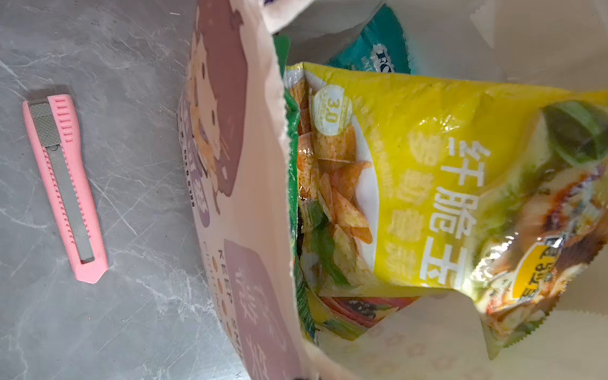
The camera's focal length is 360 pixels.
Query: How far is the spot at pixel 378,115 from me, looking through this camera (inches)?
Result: 5.6 inches
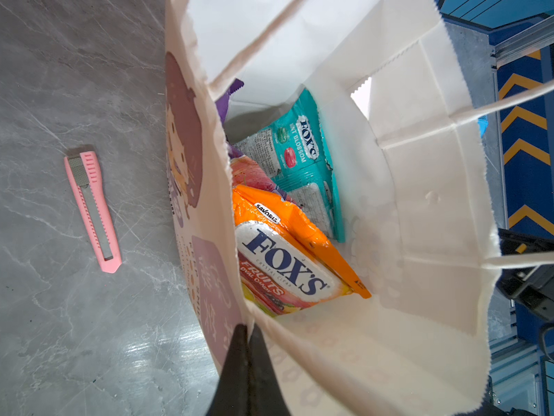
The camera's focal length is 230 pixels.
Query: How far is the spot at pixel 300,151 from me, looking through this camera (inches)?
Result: 8.8 inches
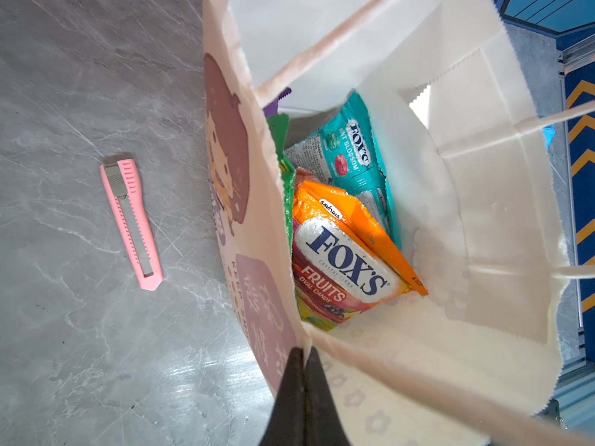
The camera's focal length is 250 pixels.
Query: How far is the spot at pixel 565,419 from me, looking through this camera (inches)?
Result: 21.9 inches
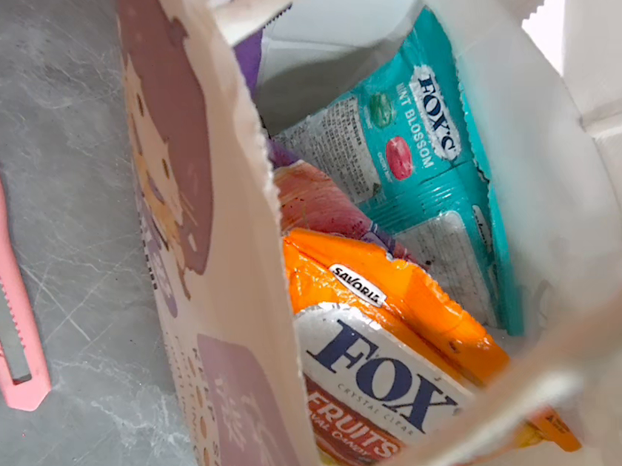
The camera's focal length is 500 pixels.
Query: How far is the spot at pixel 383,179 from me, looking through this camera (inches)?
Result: 9.3 inches
